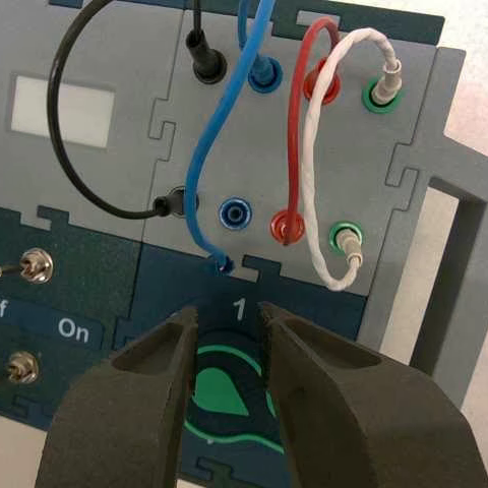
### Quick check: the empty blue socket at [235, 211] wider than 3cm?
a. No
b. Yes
a. No

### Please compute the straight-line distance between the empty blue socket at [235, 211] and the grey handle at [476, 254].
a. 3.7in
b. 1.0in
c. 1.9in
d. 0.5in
a. 3.7in

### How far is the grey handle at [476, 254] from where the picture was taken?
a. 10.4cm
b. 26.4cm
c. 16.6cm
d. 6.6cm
c. 16.6cm

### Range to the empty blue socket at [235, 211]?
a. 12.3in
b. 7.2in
b. 7.2in

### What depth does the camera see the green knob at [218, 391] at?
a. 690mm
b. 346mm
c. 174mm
c. 174mm

